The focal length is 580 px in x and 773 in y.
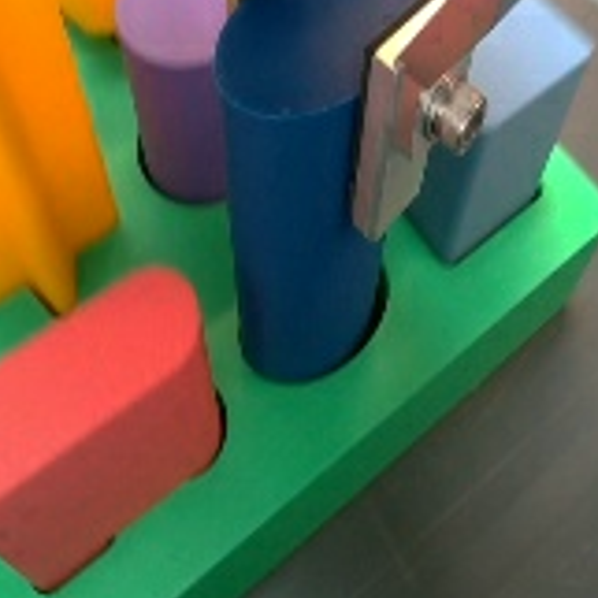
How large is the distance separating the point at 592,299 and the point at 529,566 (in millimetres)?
98

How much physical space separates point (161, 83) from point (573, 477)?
7.41 inches

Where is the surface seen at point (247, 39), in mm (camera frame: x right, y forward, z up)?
(-12, 131, 45)

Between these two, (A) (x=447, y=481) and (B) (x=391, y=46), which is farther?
(A) (x=447, y=481)

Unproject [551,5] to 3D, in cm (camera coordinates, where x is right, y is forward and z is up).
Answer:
(15.2, 34.5, 13.2)

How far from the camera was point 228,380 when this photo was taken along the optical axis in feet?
0.62

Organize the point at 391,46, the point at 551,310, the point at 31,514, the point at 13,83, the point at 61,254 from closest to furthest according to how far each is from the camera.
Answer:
the point at 391,46
the point at 31,514
the point at 13,83
the point at 61,254
the point at 551,310

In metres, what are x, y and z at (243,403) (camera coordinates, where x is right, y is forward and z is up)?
(-0.018, 0.187, -0.025)

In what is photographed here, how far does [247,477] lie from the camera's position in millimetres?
178

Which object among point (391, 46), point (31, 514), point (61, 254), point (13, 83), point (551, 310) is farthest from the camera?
point (551, 310)

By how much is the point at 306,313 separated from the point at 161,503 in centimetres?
6.0

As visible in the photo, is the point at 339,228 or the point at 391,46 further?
the point at 339,228

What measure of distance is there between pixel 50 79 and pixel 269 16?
71 millimetres

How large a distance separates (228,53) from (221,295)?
0.277 ft

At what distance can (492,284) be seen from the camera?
20.6 cm

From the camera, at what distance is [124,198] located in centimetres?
21.8

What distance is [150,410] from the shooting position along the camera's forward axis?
0.14 meters

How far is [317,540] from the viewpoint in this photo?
0.718 ft

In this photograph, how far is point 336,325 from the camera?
18.0 cm

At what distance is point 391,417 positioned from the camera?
191 mm

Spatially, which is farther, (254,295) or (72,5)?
(72,5)

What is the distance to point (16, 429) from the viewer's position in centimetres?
12.8

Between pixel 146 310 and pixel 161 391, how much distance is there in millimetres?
15
